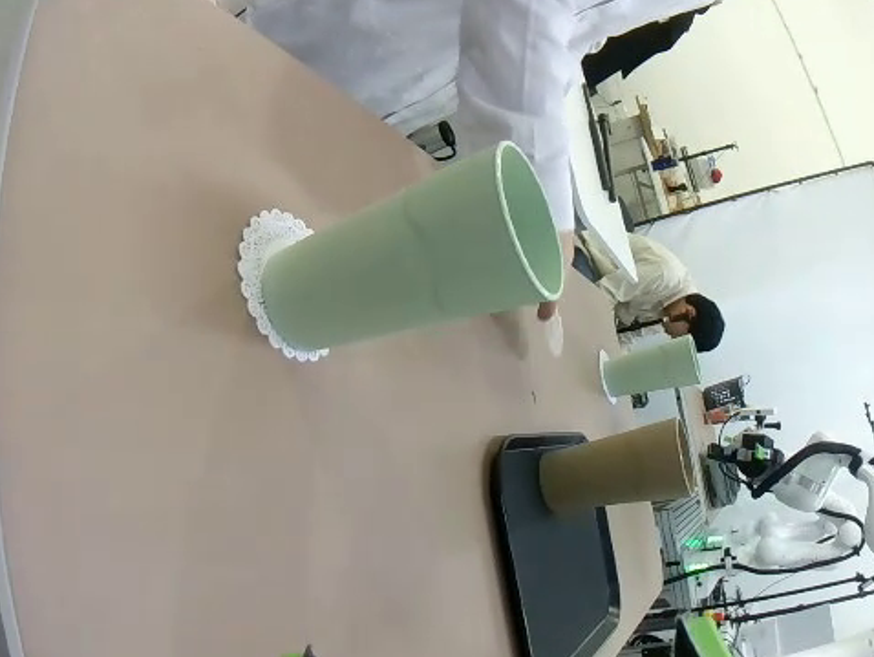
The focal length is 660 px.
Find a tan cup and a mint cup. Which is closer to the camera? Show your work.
Tan cup: pixel (642, 463), depth ≈ 65.8 cm
Mint cup: pixel (465, 244), depth ≈ 30.7 cm
Depths: 30.7 < 65.8
Closer: mint cup
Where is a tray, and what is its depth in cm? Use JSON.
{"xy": [558, 559], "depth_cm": 70.9}
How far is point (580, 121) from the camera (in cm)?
162.1
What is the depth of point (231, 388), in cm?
32.8
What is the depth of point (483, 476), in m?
0.59
